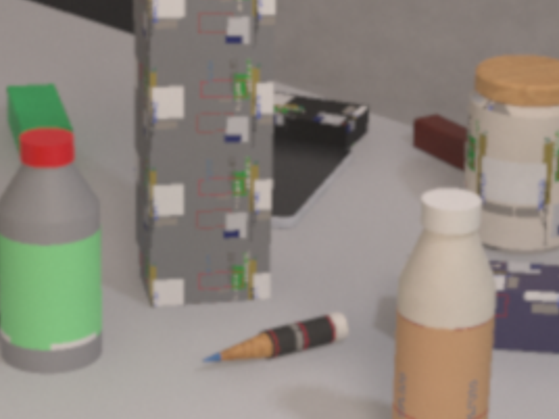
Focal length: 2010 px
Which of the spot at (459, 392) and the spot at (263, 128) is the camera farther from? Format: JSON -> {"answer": "spot at (263, 128)"}
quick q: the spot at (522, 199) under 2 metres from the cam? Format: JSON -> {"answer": true}
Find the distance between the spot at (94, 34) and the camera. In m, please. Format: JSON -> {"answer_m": 1.76}
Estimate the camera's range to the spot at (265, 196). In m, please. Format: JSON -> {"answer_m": 1.22}
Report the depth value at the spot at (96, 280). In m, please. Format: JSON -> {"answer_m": 1.14}
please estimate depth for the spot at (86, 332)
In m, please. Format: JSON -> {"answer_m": 1.15}
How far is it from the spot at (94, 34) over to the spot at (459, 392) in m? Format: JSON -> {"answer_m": 0.82}
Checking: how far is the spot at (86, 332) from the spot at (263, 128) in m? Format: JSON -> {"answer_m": 0.16}
